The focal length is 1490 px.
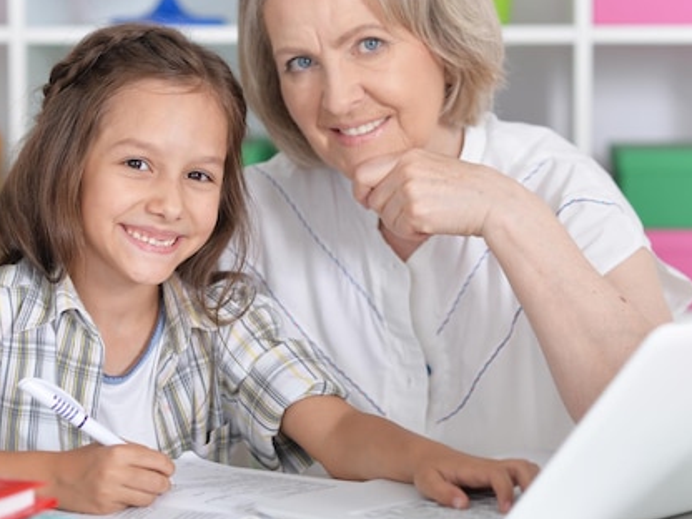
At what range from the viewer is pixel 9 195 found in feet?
5.47

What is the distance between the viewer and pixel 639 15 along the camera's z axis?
8.53ft

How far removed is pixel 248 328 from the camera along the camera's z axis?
164 cm

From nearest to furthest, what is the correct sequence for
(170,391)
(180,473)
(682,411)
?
(682,411)
(180,473)
(170,391)

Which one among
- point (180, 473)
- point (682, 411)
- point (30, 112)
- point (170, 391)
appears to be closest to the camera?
point (682, 411)

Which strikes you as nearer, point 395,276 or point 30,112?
point 395,276

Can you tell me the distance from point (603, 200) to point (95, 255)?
58 cm

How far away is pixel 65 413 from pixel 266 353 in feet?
1.19

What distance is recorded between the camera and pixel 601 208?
1698 mm

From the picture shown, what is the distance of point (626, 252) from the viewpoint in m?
1.64

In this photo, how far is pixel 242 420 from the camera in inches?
63.6

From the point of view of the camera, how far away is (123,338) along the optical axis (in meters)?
1.63

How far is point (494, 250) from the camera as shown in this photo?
150 cm

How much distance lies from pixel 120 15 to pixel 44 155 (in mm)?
1385

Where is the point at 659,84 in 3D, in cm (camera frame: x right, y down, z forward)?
(61, -34, 292)

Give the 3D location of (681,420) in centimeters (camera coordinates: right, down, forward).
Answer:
(24, 11, 106)

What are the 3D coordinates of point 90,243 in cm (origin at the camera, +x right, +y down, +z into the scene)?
(-28, -2, 162)

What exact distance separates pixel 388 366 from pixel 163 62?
1.49 feet

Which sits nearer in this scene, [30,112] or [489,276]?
[489,276]

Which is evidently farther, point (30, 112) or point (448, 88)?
point (30, 112)

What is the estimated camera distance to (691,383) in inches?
40.3

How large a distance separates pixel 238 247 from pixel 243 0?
0.96 feet

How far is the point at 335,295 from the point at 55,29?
1.09m
